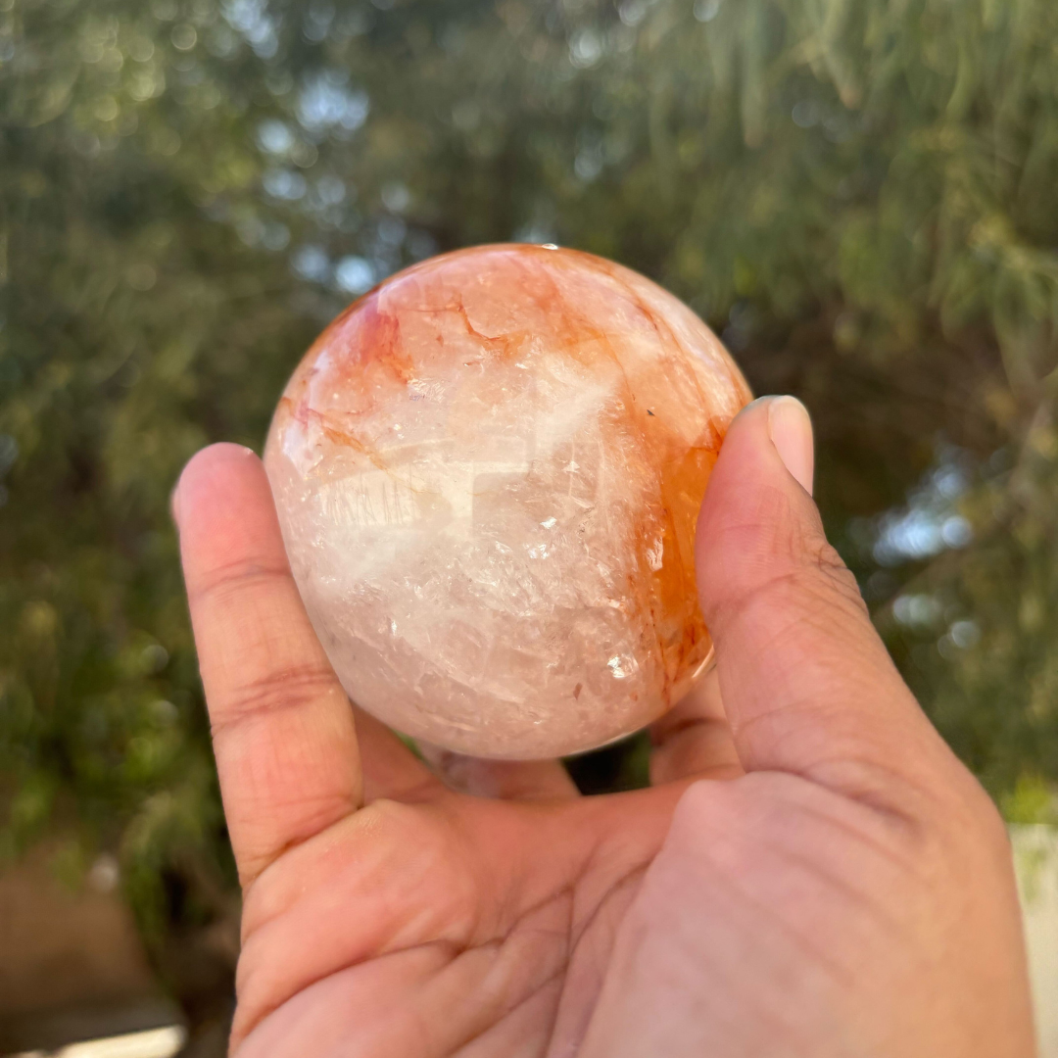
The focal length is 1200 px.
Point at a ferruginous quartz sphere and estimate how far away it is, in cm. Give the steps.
Pixel: (506, 495)
Endpoints: (494, 753), (515, 246)
Span in the image = √((515 − 494)² + (753 − 246)²) = 507 px
Physical span ≈ 7.0 cm
Distance from the camera = focal length × physical span / span in the image = 1200 × 7.0 / 507 = 16.6 cm
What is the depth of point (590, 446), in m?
0.161
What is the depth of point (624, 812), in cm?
19.4
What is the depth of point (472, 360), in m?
0.164
